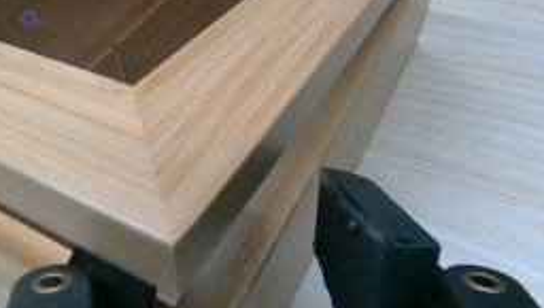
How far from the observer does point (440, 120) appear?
23.9 cm

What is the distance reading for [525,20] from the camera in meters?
0.294

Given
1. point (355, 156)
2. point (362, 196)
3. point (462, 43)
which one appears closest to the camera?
point (362, 196)

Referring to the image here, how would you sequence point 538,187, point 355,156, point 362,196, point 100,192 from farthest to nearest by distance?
point 538,187 > point 355,156 > point 362,196 > point 100,192

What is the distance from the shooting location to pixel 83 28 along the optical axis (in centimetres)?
22.7

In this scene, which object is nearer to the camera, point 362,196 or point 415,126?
point 362,196

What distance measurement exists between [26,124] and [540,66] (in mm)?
267

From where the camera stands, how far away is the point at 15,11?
0.614 feet

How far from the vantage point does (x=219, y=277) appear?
8.3cm

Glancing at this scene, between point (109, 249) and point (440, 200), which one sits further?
point (440, 200)

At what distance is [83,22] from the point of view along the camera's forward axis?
22.6cm

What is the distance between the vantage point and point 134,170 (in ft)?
0.212

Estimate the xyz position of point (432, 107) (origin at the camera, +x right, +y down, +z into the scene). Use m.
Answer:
(0.078, -0.023, 0.245)

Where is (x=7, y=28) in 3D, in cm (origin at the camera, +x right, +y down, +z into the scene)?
(-11.3, -5.4, 18.5)

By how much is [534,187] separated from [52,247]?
201 millimetres

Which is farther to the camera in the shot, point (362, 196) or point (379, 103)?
point (379, 103)

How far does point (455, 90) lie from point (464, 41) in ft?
0.143

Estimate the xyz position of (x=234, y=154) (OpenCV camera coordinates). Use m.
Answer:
(-0.006, 0.000, 0.068)

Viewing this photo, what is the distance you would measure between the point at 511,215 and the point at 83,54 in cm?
21.1

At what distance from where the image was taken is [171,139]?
0.229 feet

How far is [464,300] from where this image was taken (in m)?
0.067

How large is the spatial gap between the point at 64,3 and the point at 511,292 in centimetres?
21.4

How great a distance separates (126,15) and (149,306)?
220 mm
